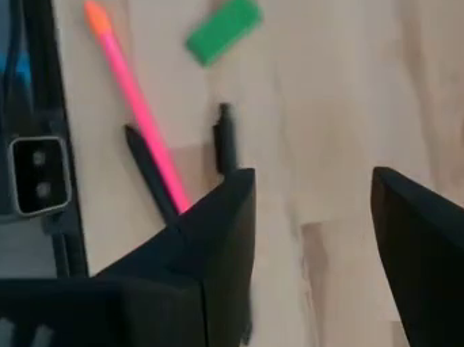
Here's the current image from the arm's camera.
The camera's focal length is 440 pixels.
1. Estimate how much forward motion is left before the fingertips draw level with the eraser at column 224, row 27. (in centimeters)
roughly 17 cm
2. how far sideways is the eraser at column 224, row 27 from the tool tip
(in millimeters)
44 mm to the left
